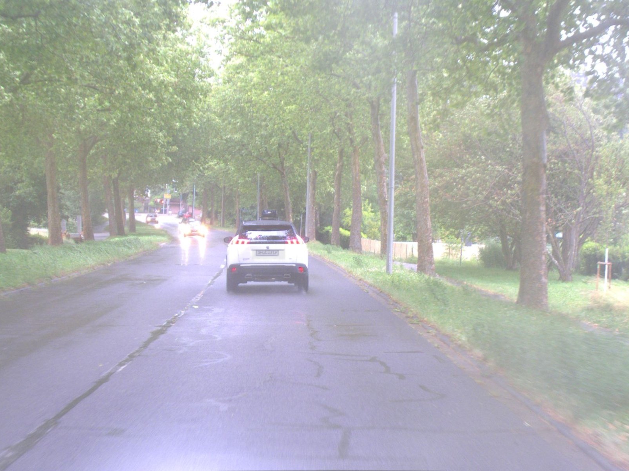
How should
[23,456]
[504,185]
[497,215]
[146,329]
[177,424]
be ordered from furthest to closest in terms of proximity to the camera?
1. [497,215]
2. [504,185]
3. [146,329]
4. [177,424]
5. [23,456]

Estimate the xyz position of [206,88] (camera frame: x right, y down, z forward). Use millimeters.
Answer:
(-4773, -6474, 59738)

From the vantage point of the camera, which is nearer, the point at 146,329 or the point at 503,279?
the point at 146,329

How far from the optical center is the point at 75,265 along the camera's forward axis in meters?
39.2

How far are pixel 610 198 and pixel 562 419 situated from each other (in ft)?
158

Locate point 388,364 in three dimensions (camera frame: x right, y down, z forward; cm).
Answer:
(82, 143, 1497)

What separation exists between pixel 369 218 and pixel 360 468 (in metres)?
56.7

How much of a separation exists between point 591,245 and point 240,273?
41.1 meters

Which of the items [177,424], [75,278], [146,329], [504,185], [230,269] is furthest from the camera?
[504,185]

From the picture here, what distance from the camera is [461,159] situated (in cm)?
6446

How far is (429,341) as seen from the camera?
18070 millimetres

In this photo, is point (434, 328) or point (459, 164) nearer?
point (434, 328)

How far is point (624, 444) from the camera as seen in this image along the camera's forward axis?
29.5 ft

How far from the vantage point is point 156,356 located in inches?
613

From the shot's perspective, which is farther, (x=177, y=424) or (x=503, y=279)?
(x=503, y=279)

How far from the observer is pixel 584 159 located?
226 feet

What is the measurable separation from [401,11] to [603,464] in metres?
20.5

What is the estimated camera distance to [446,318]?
67.3 feet

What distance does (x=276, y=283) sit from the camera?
2745cm

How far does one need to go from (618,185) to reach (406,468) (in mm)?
50317

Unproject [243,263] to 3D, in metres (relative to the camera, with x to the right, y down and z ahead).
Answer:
(-1.47, 0.57, 27.81)

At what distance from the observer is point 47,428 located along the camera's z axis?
394 inches

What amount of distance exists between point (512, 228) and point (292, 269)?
4361 cm
